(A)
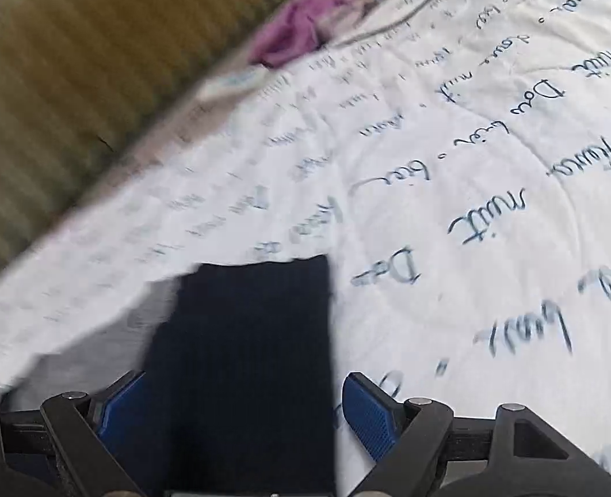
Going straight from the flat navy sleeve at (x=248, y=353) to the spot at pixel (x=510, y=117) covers 0.195m.
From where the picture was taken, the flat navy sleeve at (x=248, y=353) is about 0.195m away.
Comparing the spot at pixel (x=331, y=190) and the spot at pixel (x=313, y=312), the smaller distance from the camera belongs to the spot at pixel (x=313, y=312).
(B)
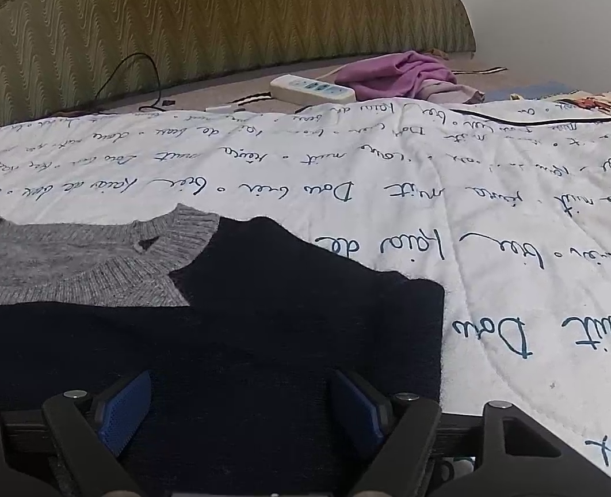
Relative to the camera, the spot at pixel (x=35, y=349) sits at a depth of 0.134m.
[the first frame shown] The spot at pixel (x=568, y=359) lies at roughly 0.123m from the camera.
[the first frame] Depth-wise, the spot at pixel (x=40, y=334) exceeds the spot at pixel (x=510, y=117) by 0.155m.
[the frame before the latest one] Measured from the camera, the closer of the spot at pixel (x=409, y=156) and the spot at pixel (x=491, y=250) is the spot at pixel (x=491, y=250).
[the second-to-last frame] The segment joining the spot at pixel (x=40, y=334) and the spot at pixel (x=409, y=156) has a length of 0.386m.
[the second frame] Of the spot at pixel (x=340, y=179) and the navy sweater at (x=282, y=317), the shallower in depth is the navy sweater at (x=282, y=317).
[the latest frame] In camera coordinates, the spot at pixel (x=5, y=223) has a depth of 0.255m.
